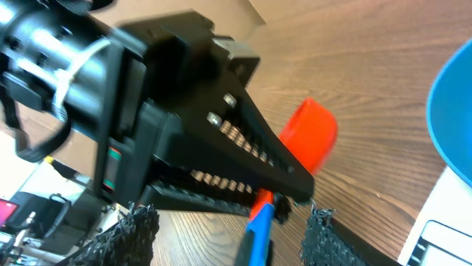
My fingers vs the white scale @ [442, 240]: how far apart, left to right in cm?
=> 15.9 centimetres to the right
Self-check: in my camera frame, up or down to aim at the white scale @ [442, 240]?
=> Down
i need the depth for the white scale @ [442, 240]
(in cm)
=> Roughly 18.2 centimetres
